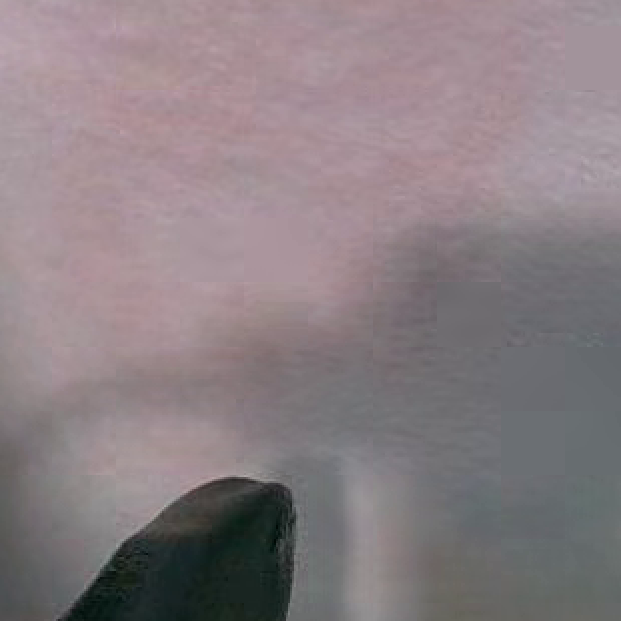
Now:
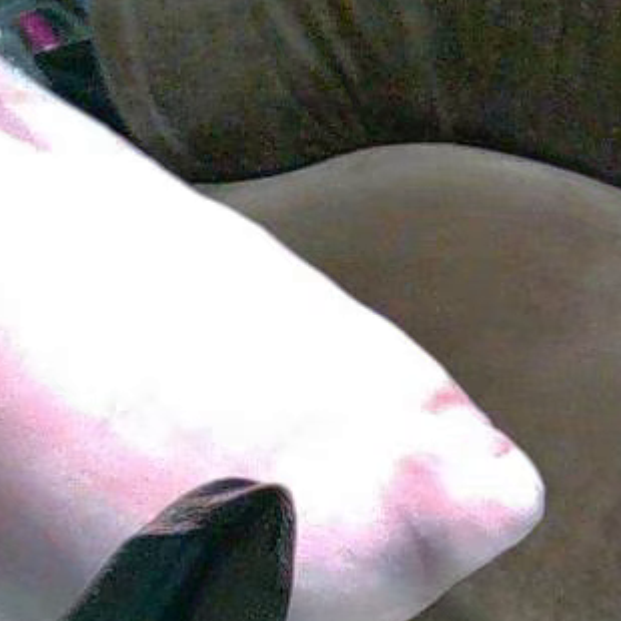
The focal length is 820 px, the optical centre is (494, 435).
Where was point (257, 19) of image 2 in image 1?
out of view
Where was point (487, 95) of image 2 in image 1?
out of view
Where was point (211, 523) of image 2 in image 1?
on the gripper
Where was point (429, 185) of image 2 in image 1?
out of view
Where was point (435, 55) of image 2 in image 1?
out of view
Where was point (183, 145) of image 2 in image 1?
out of view
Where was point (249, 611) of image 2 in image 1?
on the gripper
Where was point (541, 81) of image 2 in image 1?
out of view
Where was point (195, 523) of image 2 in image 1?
on the gripper
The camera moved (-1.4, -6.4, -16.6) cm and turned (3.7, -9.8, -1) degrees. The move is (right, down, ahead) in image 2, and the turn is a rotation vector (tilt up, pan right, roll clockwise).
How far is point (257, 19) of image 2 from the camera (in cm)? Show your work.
Match in image 1: out of view, so can't triangulate
Depth by eye: about 82.4 cm
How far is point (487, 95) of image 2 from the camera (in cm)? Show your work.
Match in image 1: out of view, so can't triangulate
Depth by eye: about 80.1 cm
